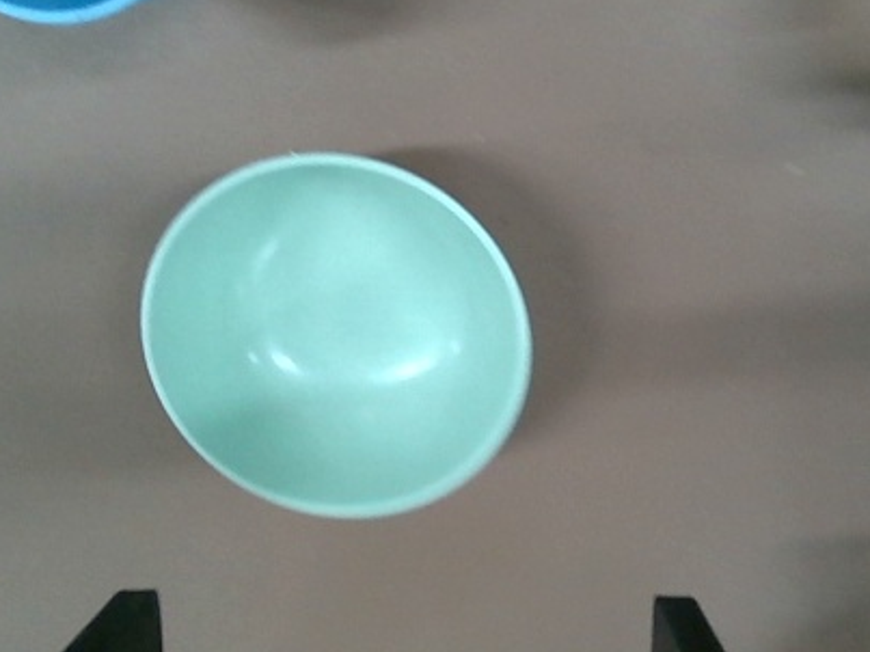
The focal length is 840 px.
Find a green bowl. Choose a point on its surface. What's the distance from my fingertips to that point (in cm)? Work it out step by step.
Where the fingertips would meet: at (414, 614), depth ≈ 16.4 cm
Green bowl: at (337, 337), depth ≈ 34.4 cm
Forward = object depth − fingertip depth = 34.4 − 16.4 = 18.0 cm
Right of the fingertips ≈ -4.3 cm
Down from the fingertips ≈ -4.8 cm
Straight-line distance = √(forward² + right² + down²) = √(18.0² + (-4.3)² + (-4.8)²) = 19.1 cm
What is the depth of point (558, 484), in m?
0.365
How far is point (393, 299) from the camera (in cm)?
33.7
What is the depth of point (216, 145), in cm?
32.1
